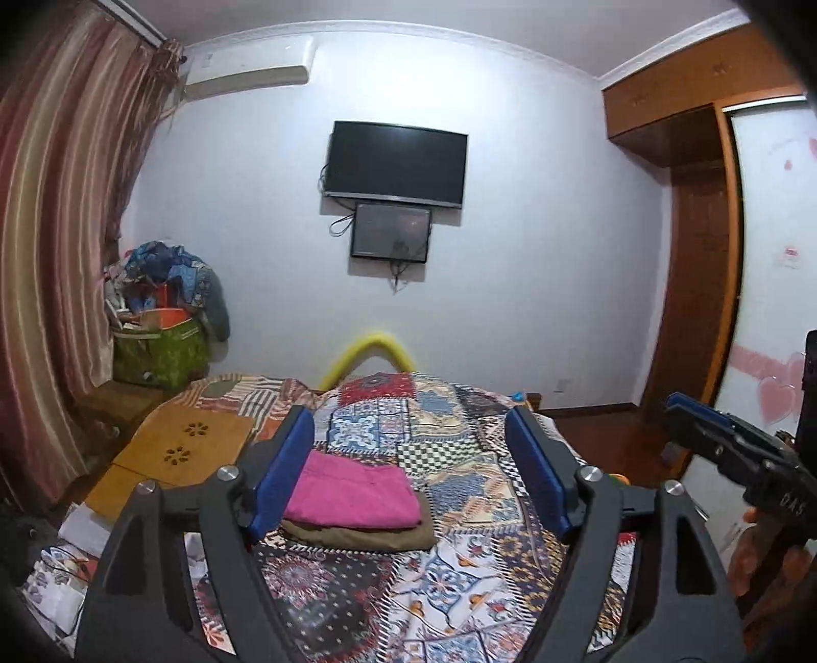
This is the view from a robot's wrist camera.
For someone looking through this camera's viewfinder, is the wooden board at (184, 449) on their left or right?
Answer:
Left
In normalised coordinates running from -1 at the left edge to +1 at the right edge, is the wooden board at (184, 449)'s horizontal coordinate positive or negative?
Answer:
Negative
